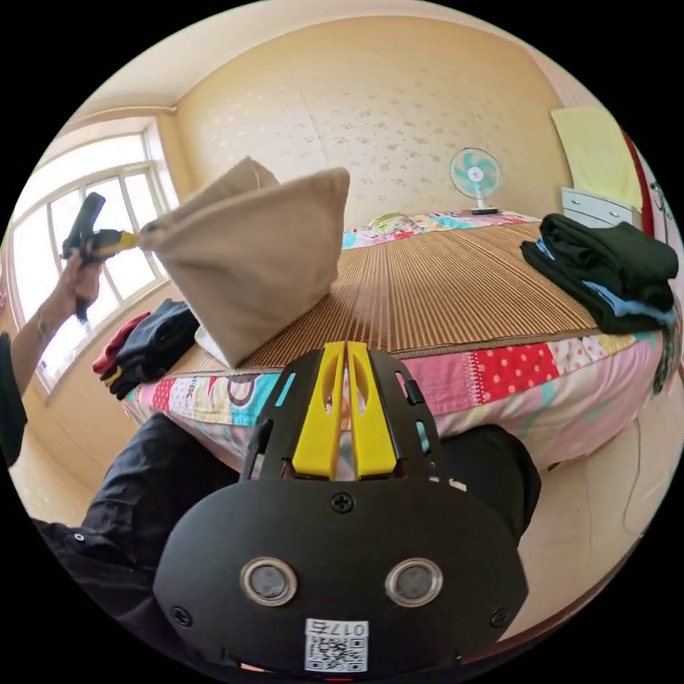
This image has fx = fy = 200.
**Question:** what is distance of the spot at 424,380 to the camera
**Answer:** about 0.239 m

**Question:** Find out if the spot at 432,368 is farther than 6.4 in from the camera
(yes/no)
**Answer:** yes

